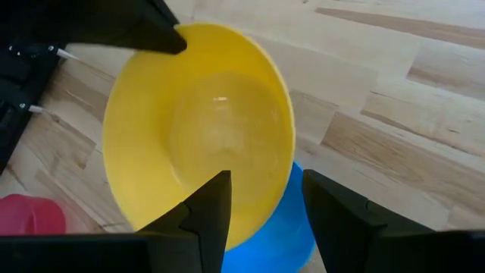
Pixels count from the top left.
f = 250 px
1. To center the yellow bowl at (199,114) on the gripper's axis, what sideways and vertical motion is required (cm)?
left: 4.2 and up: 1.2
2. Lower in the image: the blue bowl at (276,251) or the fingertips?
the blue bowl at (276,251)
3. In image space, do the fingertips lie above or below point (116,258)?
above
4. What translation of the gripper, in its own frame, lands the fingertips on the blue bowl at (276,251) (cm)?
right: 1.8, down: 13.3 and forward: 9.0
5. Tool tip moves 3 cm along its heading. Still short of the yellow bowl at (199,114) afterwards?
yes
